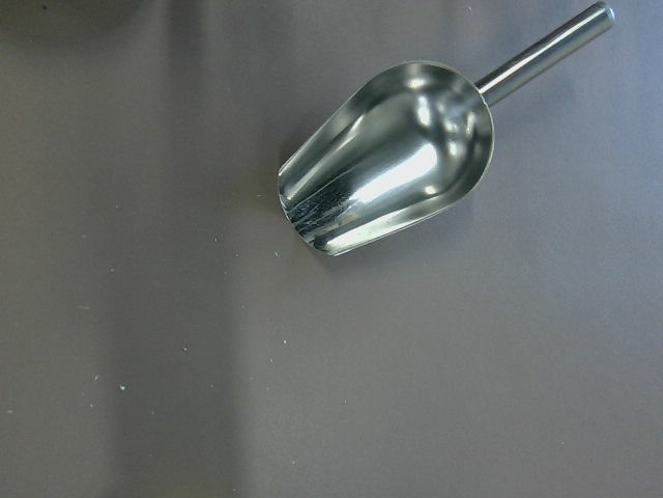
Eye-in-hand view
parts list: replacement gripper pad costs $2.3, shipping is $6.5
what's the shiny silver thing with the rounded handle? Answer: a metal scoop
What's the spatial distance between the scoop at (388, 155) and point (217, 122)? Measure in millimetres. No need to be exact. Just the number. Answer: 123
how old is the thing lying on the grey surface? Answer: Can't tell its age from a photo.
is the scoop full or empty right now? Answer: It's empty.
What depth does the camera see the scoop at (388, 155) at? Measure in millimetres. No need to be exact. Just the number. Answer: 319
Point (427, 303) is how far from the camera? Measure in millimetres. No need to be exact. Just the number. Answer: 347
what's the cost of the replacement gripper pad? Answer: The replacement gripper pad costs $2.3.
